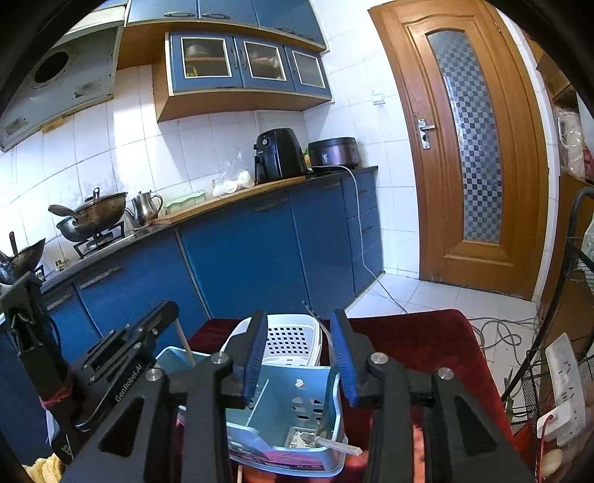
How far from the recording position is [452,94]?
76.9 centimetres

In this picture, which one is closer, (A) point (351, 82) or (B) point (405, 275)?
(A) point (351, 82)

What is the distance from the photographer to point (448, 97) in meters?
0.794

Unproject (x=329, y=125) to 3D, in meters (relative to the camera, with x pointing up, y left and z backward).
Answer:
(0.958, -0.233, -1.441)

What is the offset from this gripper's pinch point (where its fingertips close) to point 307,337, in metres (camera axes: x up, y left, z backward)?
(-0.083, -0.013, -0.200)

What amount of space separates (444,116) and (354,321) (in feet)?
4.006

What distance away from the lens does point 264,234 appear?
85.9 centimetres

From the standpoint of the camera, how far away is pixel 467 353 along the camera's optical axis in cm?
25.7

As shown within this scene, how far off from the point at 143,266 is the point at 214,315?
30.5cm

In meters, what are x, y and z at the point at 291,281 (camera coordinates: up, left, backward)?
(-0.101, 0.025, -0.995)

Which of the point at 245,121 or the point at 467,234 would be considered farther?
the point at 245,121

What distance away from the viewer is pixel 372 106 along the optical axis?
116.0 cm

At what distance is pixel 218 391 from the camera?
6.4 cm

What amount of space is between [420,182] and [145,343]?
1419 millimetres

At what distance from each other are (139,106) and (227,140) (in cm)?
58.3

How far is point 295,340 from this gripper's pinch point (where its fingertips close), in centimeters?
22.9

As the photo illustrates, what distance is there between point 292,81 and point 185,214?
1049 mm

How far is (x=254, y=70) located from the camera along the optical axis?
874 mm

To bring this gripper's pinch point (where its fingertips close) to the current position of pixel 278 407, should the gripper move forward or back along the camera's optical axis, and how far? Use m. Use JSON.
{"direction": "forward", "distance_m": 0.060}

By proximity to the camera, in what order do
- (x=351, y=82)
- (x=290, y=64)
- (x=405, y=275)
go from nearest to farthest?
(x=290, y=64)
(x=351, y=82)
(x=405, y=275)

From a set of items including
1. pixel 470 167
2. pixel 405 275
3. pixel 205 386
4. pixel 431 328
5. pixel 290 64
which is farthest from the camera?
pixel 405 275

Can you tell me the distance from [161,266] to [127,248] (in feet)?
0.410

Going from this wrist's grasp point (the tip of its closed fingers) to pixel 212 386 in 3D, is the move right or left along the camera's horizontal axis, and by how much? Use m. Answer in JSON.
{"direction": "left", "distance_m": 0.029}

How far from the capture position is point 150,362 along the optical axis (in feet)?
0.401

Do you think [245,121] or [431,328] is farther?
[245,121]

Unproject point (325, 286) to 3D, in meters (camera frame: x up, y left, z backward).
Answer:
(-0.146, -0.145, -1.168)

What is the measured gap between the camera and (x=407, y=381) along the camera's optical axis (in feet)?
0.210
